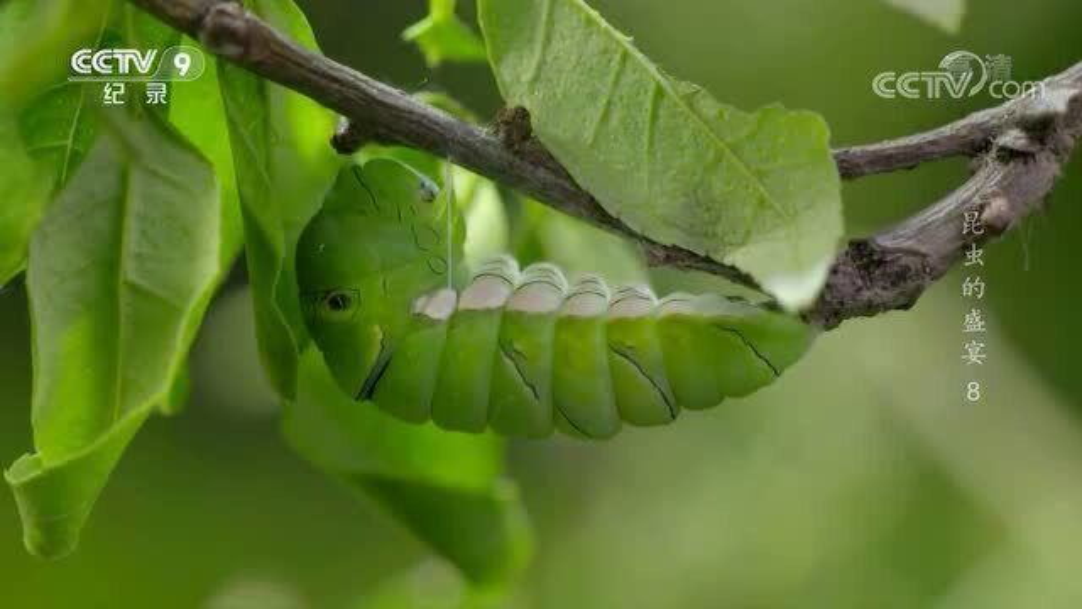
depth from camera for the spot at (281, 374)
It's 15.3 centimetres away.
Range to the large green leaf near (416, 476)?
Its depth is about 18.1 centimetres.
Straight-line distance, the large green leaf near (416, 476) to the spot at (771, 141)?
Around 4.9 centimetres.
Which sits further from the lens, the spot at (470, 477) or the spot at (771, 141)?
The spot at (470, 477), it's more distant.
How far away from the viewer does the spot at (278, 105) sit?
Around 15.3 centimetres.
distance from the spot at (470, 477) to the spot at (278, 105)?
Looks like 4.5 centimetres.
